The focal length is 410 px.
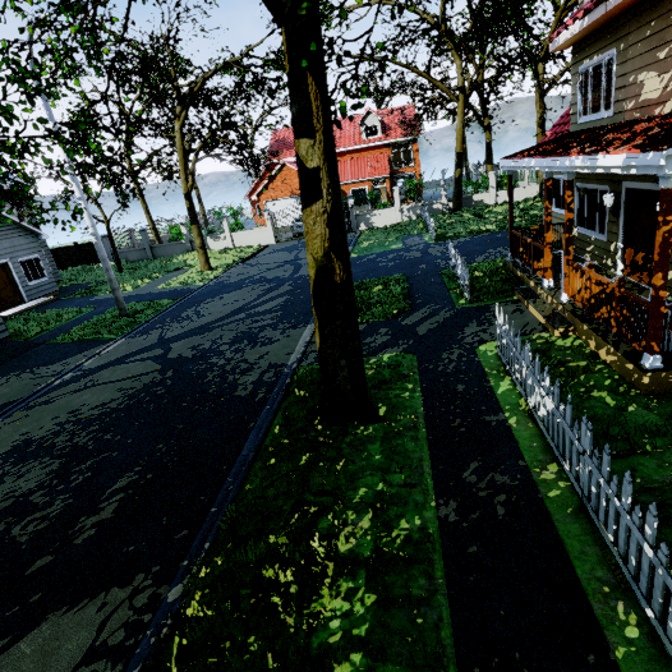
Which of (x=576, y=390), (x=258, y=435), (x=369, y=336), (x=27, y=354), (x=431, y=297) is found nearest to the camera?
(x=576, y=390)

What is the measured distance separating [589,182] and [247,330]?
422 inches

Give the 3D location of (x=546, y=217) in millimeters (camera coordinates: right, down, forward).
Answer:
(4994, -2816, 9342)

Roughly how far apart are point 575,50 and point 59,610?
15.5 m

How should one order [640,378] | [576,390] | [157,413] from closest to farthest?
[640,378], [576,390], [157,413]

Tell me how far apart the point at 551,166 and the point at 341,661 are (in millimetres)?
9127

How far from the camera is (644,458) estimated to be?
16.2 feet

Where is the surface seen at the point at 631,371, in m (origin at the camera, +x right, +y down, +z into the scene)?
(4.64, 0.54, 6.18)

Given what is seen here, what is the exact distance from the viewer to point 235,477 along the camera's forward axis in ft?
21.2

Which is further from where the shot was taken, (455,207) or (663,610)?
(455,207)

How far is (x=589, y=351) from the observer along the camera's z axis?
24.4 ft

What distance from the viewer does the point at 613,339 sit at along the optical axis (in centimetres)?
692

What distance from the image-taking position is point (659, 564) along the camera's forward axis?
310cm

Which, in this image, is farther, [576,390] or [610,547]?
[576,390]

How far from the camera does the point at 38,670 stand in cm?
428

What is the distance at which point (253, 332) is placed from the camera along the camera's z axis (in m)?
12.5

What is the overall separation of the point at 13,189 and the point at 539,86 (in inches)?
975

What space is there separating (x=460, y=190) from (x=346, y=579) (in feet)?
87.6

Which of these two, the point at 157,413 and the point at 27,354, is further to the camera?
the point at 27,354

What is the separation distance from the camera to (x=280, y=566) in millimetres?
4722

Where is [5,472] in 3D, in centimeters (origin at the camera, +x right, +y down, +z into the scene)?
(-593, 243, 779)

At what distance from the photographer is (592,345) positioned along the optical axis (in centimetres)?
747

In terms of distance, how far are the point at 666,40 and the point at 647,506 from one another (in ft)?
27.2
